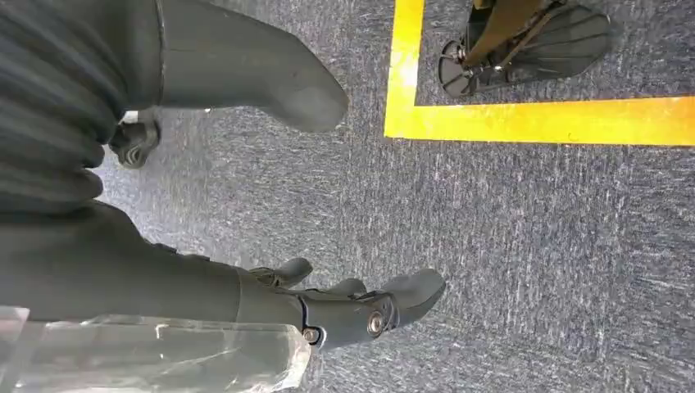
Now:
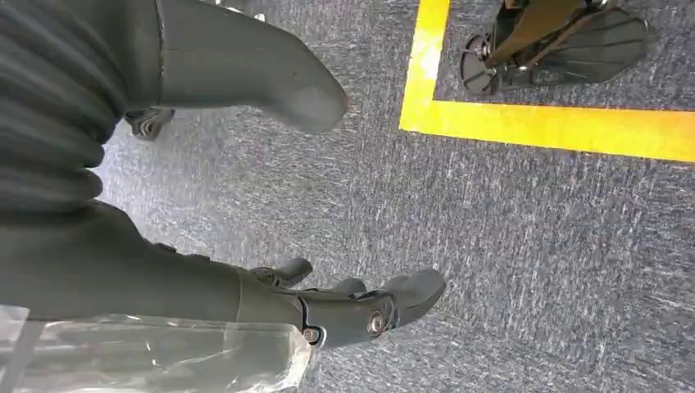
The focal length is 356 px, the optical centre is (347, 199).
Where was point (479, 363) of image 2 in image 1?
[483, 363]
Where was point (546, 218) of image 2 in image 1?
[534, 211]
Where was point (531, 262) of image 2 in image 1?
[524, 256]
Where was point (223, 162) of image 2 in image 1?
[212, 183]
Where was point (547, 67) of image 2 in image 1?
[521, 66]
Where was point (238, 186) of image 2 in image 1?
[229, 206]
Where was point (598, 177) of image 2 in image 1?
[580, 167]
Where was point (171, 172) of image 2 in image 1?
[160, 198]
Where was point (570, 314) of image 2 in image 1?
[566, 304]
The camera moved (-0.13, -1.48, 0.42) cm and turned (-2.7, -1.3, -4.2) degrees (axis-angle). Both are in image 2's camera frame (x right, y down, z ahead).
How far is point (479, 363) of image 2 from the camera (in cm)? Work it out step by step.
Same point in image 1: (483, 363)
Lens distortion: small
With the camera's turn undone = (483, 363) rotated by (2.7, 1.3, 4.2) degrees = (478, 354)
Parallax in y = 354 − 363 = -9 px, too small to triangulate
Depth by eye ≈ 60.9 cm
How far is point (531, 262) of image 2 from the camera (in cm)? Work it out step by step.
Same point in image 1: (524, 256)
Lens distortion: small
With the camera's turn undone = (524, 256) rotated by (2.7, 1.3, 4.2) degrees = (529, 253)
Parallax in y = 253 − 262 = -9 px, too small to triangulate
Depth by eye ≈ 55.7 cm
